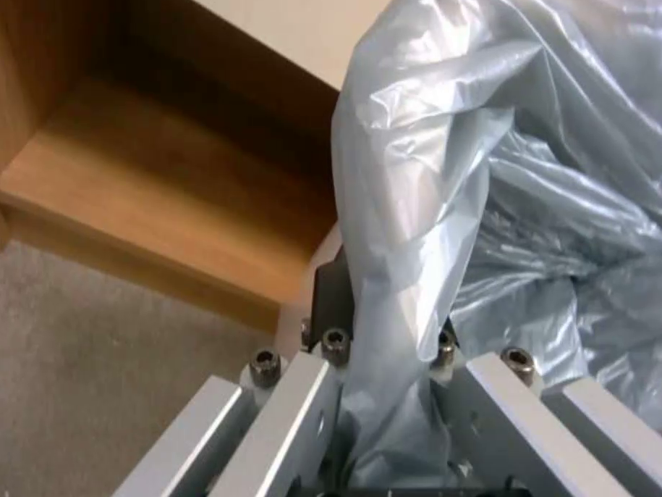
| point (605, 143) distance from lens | 135 millimetres |
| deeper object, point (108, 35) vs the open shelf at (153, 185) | point (108, 35) |
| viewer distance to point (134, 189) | 405 millimetres |
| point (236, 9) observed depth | 265 millimetres |
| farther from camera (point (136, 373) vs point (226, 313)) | point (226, 313) |
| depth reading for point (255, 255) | 444 millimetres |
